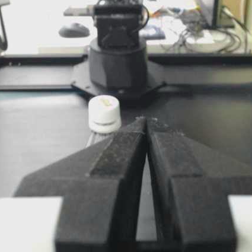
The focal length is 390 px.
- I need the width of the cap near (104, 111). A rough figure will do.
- 3 centimetres.
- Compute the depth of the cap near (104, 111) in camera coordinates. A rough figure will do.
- 37 centimetres.
